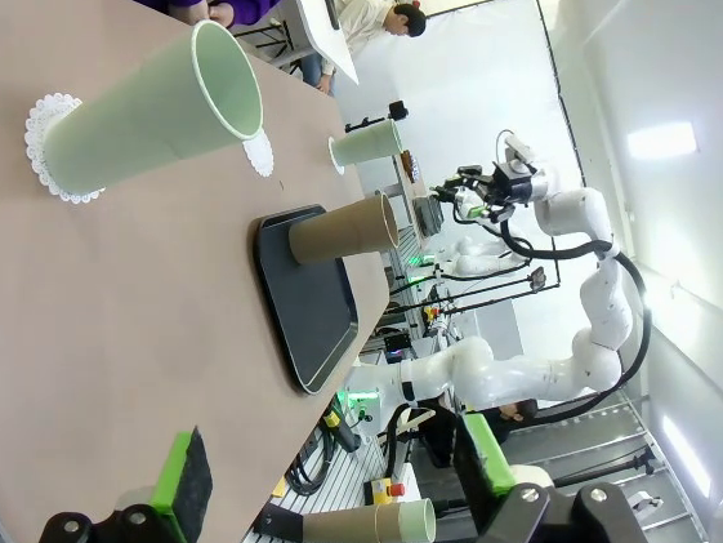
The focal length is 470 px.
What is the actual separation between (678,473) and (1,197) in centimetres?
467.3

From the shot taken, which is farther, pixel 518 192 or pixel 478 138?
pixel 478 138

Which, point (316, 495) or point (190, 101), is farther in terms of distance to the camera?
point (316, 495)

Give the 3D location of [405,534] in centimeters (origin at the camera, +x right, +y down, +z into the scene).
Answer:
(8.2, 46.2, 73.3)

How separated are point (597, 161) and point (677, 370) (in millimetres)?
1992

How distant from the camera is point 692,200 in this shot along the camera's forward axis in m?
2.71

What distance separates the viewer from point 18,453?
0.709 ft

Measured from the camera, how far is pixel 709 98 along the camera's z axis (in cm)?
220.8

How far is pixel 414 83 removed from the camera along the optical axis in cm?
347.4

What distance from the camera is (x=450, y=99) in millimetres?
3491

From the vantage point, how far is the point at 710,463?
272.9cm

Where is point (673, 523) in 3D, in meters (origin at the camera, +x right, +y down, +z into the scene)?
(2.598, 2.045, 2.828)

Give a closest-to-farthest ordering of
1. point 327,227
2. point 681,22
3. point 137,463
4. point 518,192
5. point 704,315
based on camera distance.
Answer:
point 137,463
point 327,227
point 518,192
point 681,22
point 704,315

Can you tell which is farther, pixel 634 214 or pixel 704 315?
pixel 634 214

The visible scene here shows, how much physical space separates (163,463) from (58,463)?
0.11 meters

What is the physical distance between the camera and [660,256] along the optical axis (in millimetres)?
3338

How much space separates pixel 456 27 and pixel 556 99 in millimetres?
997

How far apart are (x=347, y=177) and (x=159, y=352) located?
1039 millimetres

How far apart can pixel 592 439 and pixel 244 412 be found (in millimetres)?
4068

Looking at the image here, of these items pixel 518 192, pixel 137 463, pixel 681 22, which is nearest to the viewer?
pixel 137 463

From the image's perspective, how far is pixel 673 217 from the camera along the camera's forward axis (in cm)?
303.6

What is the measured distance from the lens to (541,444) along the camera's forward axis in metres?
3.69

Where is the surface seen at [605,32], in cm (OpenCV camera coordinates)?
(208.3, -200.2, 322.4)
